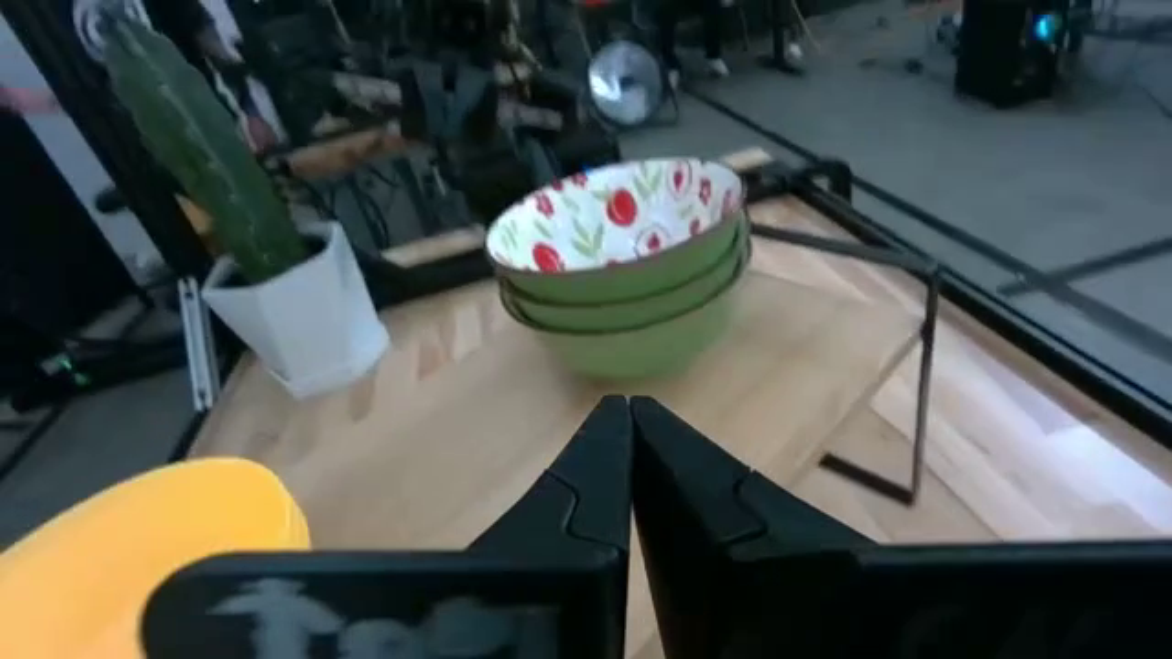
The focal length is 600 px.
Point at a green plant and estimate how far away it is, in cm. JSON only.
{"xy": [180, 116], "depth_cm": 49.9}
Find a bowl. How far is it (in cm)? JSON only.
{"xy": [619, 229], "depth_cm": 32.1}
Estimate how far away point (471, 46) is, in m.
0.428
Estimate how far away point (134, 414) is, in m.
0.687
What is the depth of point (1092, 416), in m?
0.397
